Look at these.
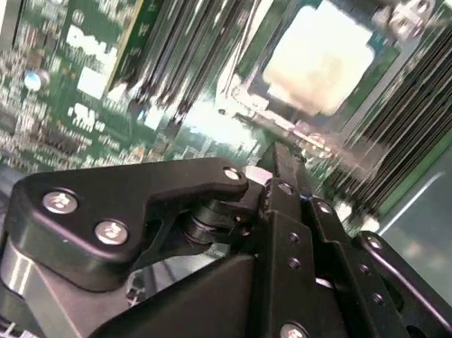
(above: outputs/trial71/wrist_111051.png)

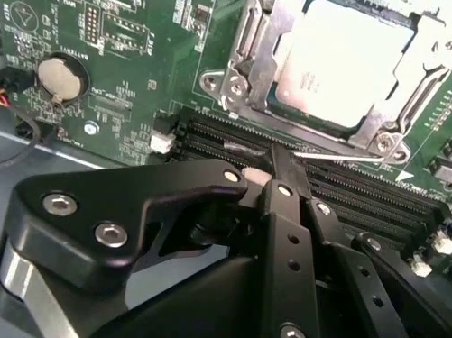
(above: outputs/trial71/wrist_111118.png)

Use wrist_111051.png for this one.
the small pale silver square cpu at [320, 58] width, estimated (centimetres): 4.3
